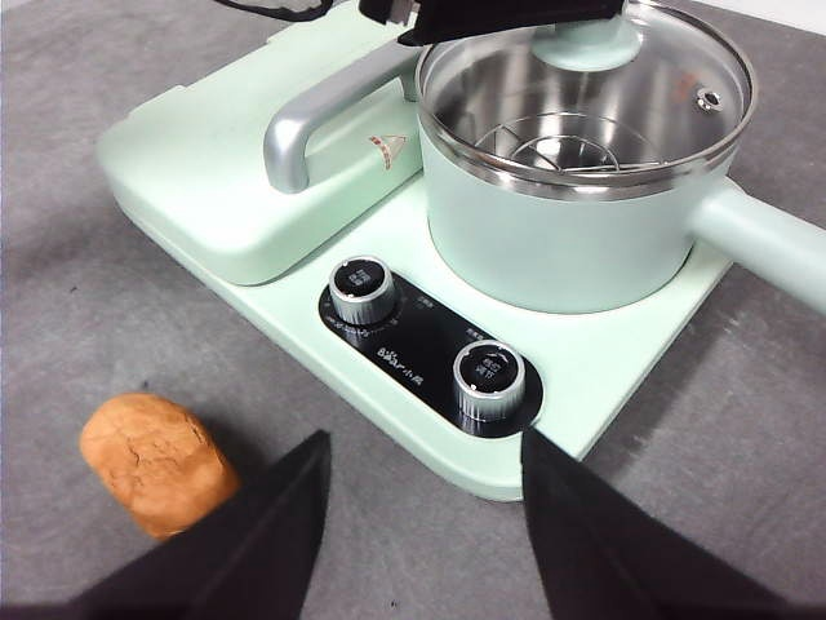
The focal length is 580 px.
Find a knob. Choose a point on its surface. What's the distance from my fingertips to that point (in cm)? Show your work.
Where the fingertips would meet: at (427, 448), depth: about 12.3 cm
Knob: at (488, 371), depth: about 26.7 cm
Ahead = object depth - fingertip depth = 26.7 - 12.3 = 14.4 cm
Right of the fingertips: about 2.9 cm
Down from the fingertips: about -0.1 cm
Straight-line distance = sqrt(ahead^2 + right^2 + down^2) = sqrt(14.4^2 + 2.9^2 + (-0.1)^2) = 14.7 cm
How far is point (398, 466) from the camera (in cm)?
31.9
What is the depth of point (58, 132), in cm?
54.1
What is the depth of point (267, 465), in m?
0.32
